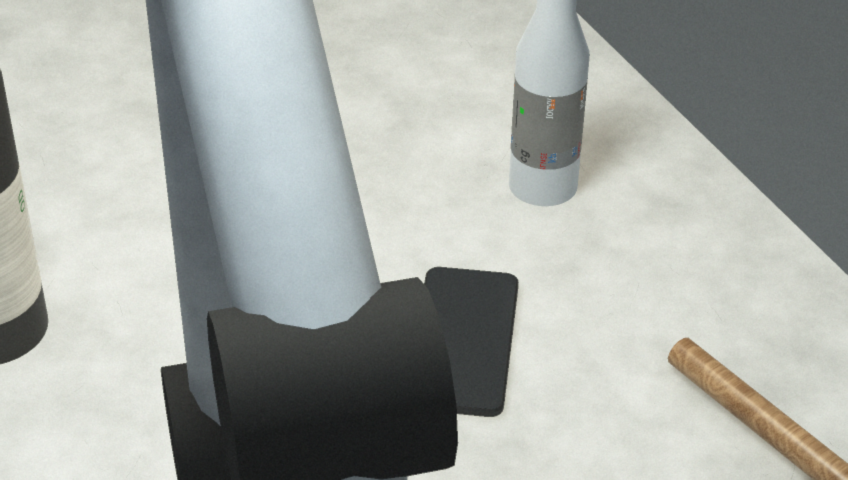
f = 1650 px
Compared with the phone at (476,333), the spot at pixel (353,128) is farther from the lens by 21 centimeters.
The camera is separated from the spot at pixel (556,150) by 137 centimeters.
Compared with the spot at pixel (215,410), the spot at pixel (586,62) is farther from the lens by 36 centimeters.
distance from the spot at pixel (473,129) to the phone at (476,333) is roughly 27 centimeters
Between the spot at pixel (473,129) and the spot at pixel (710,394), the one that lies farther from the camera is the spot at pixel (473,129).
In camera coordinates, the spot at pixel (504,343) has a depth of 127 centimeters.
